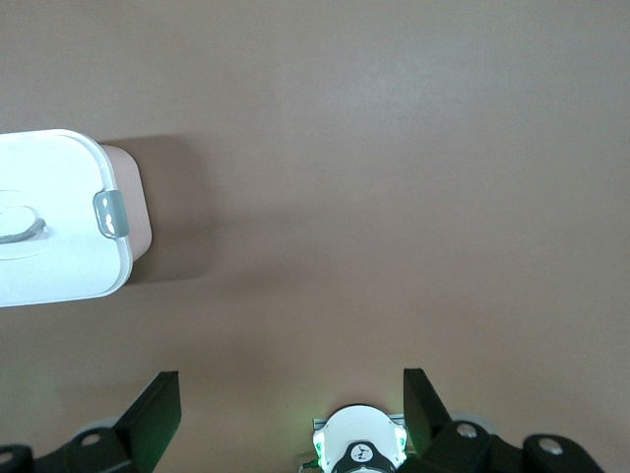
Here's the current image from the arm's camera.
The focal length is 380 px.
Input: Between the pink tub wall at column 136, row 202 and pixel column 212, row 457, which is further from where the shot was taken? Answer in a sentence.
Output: Depth comparison of pixel column 212, row 457 and the pink tub wall at column 136, row 202: the farther is pixel column 212, row 457.
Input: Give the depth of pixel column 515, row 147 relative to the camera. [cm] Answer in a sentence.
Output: The depth at pixel column 515, row 147 is 63.2 cm.
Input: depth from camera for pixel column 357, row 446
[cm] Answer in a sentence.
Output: The distance from the camera to pixel column 357, row 446 is 67.2 cm.
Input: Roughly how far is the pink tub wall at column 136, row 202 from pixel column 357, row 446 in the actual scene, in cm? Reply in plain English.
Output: Straight-line distance, the pink tub wall at column 136, row 202 to pixel column 357, row 446: 56.3 cm.
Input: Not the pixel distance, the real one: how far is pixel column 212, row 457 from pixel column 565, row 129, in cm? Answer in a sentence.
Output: A straight line from pixel column 212, row 457 to pixel column 565, row 129 would be 92.1 cm long.
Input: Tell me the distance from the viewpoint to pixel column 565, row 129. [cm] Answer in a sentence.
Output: The z-distance from the camera to pixel column 565, row 129 is 62.2 cm.
